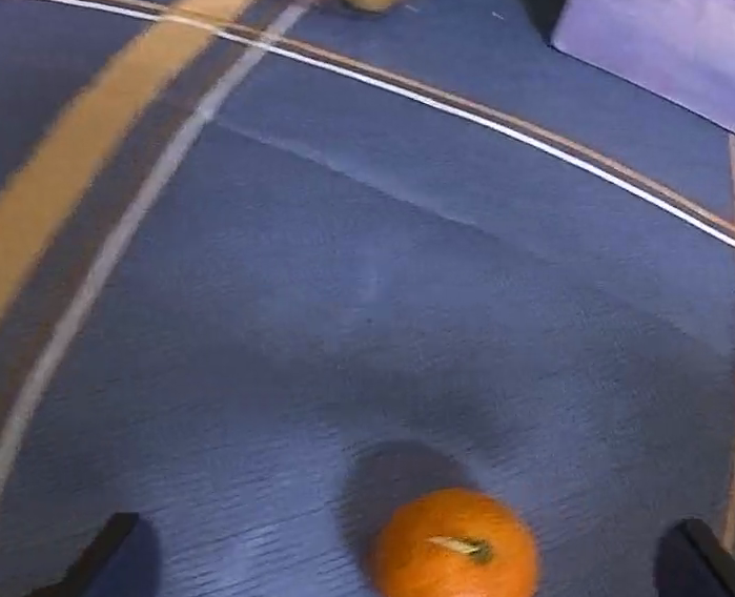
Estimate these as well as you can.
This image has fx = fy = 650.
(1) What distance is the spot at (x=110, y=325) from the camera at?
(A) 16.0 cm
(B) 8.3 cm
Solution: A
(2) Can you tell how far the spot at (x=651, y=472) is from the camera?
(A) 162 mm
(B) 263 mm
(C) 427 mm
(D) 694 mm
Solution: A
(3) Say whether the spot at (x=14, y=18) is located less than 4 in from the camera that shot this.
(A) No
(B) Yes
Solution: A
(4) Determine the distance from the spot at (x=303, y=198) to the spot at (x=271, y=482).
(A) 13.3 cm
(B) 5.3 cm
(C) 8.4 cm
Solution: C
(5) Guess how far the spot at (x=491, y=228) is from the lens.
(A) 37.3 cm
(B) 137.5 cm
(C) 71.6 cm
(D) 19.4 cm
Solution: D
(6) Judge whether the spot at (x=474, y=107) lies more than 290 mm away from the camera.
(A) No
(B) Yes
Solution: A
